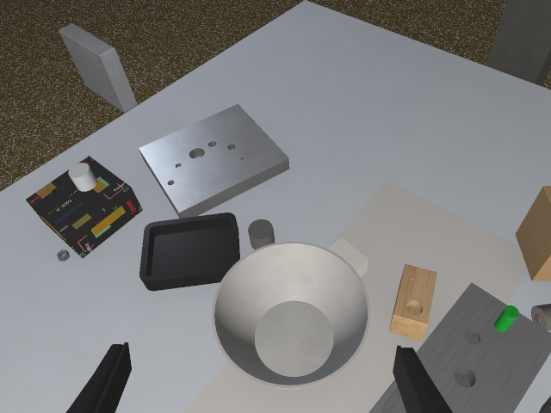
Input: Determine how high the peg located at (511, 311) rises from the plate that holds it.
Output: approximately 3.0cm
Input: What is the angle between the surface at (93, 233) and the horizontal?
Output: approximately 90°
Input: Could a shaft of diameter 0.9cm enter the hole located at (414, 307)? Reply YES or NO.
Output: YES
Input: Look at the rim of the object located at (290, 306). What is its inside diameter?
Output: approximately 14.5cm
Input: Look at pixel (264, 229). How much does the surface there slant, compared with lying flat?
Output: approximately 0°
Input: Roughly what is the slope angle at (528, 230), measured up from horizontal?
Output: approximately 90°
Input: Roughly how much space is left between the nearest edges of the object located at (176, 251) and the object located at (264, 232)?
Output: approximately 1.5cm
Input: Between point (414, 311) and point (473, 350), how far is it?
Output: approximately 8.3cm
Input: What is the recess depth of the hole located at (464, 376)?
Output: approximately 1.7cm
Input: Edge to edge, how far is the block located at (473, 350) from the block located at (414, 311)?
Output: approximately 1.0cm
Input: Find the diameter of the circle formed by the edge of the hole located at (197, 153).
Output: approximately 2.3cm
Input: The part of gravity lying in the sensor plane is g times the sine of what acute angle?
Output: approximately 39°
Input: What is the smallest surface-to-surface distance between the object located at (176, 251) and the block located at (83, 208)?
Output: approximately 4.5cm
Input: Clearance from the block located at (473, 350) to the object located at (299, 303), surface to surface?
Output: approximately 3.6cm
